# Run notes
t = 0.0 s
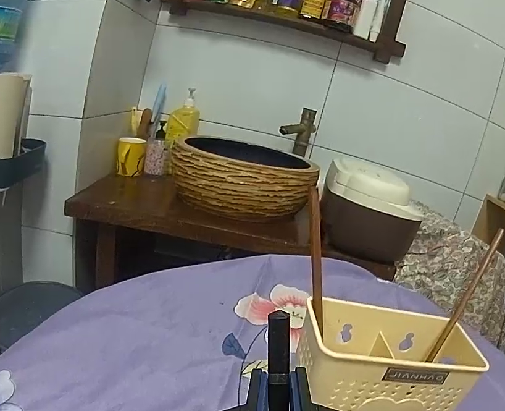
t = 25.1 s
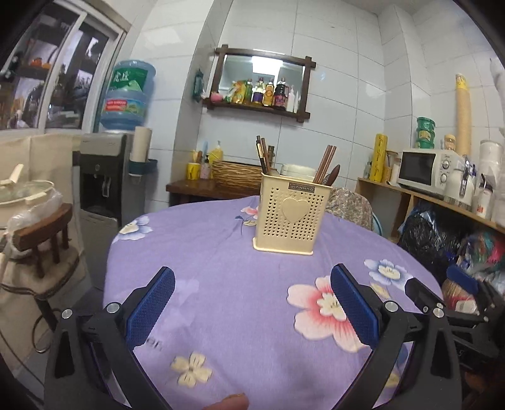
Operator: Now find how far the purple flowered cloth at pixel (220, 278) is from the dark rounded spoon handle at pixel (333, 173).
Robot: 11.5 in.
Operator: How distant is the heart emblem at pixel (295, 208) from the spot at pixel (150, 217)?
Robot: 13.9 in.
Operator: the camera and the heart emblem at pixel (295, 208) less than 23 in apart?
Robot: Yes.
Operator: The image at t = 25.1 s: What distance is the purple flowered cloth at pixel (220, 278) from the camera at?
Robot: 11.2 in.
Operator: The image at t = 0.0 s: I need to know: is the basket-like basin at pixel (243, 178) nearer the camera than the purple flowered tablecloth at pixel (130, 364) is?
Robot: No.
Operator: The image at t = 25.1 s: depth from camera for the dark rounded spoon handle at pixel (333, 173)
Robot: 14.6 in.
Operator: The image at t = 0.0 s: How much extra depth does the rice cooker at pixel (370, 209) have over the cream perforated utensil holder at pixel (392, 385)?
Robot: 21.4 in.
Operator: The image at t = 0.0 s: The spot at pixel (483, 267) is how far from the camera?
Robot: 11.4 in.
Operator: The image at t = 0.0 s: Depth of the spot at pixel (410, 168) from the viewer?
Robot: 48.8 in.
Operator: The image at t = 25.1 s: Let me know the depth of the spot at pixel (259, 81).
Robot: 45.3 in.
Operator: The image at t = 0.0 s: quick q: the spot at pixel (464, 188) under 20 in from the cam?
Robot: No.
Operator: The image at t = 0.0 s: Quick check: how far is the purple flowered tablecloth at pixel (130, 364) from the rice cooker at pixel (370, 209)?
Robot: 22.7 in.
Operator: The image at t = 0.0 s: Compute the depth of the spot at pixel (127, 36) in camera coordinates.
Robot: 36.6 in.
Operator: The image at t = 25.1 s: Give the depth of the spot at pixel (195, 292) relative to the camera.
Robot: 9.4 in.
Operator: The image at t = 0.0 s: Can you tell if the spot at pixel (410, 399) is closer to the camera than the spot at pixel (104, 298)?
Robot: Yes.
